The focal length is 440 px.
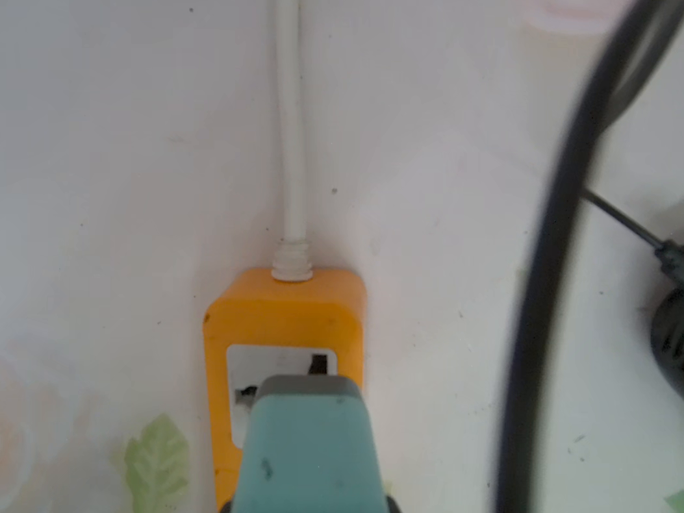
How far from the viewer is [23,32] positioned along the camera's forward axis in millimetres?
143

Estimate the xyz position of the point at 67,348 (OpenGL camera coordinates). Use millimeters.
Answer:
(-112, -35, -168)

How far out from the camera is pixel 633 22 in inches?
5.64

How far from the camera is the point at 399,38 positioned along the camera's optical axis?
0.144m

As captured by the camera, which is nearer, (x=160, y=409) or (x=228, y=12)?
(x=228, y=12)

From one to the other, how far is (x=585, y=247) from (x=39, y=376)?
21.6 cm

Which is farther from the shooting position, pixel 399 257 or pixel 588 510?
pixel 588 510

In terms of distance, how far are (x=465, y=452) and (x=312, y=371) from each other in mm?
85

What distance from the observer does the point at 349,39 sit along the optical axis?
0.144m

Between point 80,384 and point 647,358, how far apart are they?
0.219m

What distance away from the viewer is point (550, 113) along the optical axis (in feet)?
0.489

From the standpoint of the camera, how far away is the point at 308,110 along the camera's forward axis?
0.149 metres

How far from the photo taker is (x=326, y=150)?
15.2cm

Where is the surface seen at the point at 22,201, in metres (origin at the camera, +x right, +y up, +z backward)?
(-0.121, 0.019, -0.156)

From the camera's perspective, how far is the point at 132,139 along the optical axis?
151 millimetres

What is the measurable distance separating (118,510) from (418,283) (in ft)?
0.531

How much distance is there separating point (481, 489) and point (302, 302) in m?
0.115

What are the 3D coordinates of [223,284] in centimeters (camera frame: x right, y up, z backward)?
(-4.6, -1.0, -16.2)

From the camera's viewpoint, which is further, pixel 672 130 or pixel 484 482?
pixel 484 482

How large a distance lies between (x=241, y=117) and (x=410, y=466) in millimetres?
142

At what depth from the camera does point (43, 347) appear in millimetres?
169
